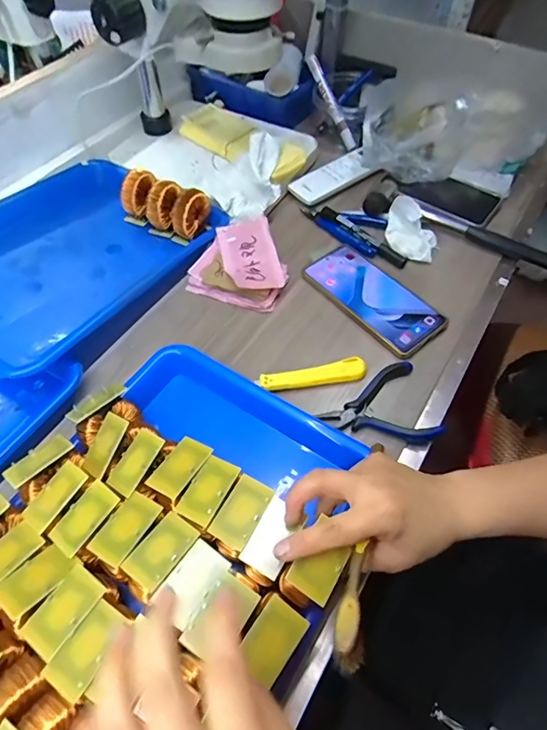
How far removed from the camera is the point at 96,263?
0.543m

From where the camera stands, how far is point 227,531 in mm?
324

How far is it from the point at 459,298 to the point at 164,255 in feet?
1.221

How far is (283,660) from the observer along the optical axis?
0.271 m

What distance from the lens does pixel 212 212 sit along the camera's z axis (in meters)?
0.576

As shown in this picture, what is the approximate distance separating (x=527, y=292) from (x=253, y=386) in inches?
49.40

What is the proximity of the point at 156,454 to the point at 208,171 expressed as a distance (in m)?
0.426

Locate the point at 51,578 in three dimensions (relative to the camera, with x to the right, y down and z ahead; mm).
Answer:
(-151, 146, 306)

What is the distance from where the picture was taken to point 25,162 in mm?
588

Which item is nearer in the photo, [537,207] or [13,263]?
[13,263]

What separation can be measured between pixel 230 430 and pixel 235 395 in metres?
0.041

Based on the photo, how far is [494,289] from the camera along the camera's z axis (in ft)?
1.784

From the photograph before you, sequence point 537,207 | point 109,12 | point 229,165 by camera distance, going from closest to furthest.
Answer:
point 109,12, point 229,165, point 537,207

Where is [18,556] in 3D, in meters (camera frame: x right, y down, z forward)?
(-0.178, 0.134, 0.313)

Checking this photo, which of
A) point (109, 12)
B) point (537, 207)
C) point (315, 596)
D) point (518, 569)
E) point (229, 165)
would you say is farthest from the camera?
point (537, 207)

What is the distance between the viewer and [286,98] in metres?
0.648

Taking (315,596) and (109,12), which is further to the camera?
(109,12)

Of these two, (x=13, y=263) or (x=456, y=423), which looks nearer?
(x=13, y=263)

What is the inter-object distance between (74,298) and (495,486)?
0.458 meters

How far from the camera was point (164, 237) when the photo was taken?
1.858 ft

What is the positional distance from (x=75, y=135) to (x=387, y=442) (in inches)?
22.34

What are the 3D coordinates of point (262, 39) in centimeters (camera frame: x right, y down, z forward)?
(-1.3, -35.8, 49.4)

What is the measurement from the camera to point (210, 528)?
0.326m
